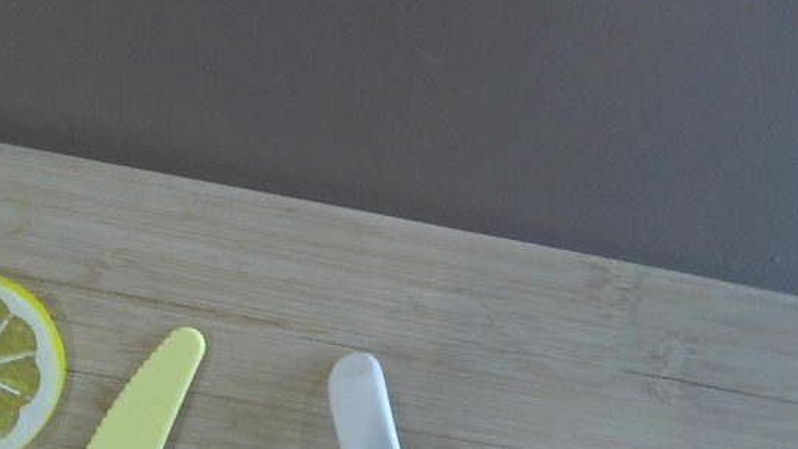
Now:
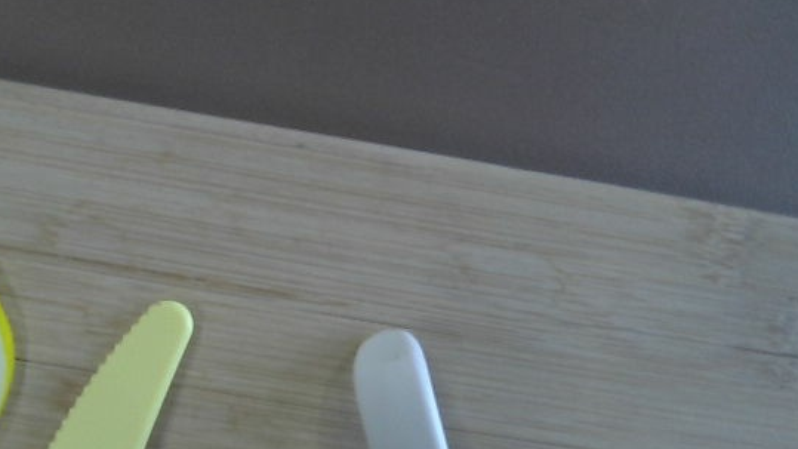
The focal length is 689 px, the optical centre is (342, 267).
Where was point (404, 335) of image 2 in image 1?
[368, 357]
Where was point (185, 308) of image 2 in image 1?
[200, 333]
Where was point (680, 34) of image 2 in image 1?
[590, 124]
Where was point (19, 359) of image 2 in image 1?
[70, 370]
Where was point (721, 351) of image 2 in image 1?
[614, 373]
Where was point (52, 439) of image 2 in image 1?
[94, 432]
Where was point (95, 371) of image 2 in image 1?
[128, 380]
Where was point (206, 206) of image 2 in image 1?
[217, 254]
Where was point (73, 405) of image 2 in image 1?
[110, 406]
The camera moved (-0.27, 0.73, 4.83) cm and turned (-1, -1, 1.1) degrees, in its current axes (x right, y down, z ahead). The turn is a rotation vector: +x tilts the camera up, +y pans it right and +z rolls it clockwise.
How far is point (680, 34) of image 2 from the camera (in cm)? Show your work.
In image 1: (590, 124)
Lens distortion: small
With the camera's turn undone = (590, 124) rotated by (1, 1, -1.1) degrees = (602, 106)
Shift in x = 602 - 680 = -78 px
Pixels from centre = 602 - 342 = 260 px
Depth = (focal length * move right - pixels from centre * move ahead) / shift = (689 * (-0.27) - 260 * 4.83) / (-78) = (-186.03 - 1255.8) / (-78) = -1441.83 / (-78) = 18.5 cm
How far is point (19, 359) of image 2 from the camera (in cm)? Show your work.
In image 1: (70, 370)
Lens distortion: small
With the camera's turn undone = (70, 370) rotated by (1, 1, -1.1) degrees = (86, 362)
Shift in x = 86 - 19 = 67 px
Pixels from centre = 86 - 342 = -256 px
Depth = (focal length * move right - pixels from centre * move ahead) / shift = (689 * (-0.27) - (-256) * 4.83) / 67 = (-186.03 - (-1236.48)) / 67 = 1050.45 / 67 = 15.7 cm
